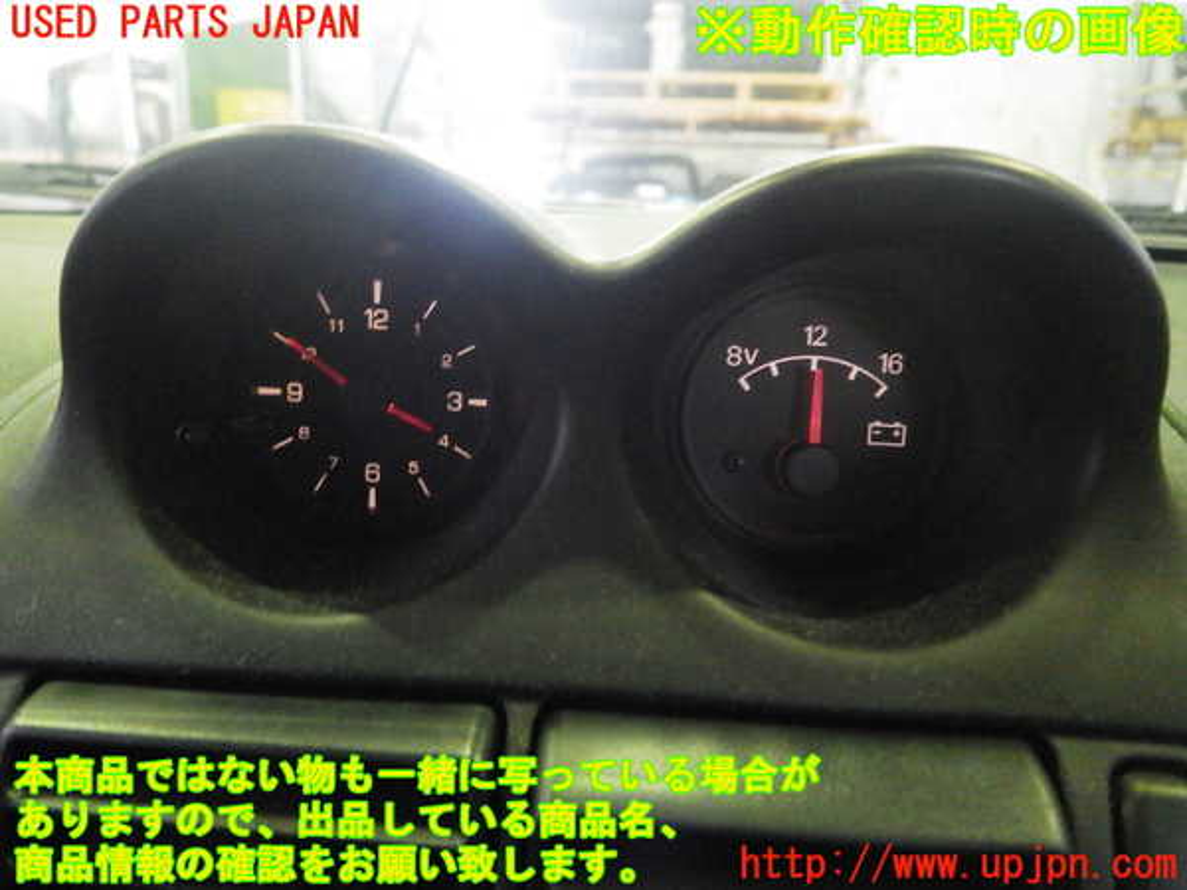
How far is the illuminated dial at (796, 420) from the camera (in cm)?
20.5
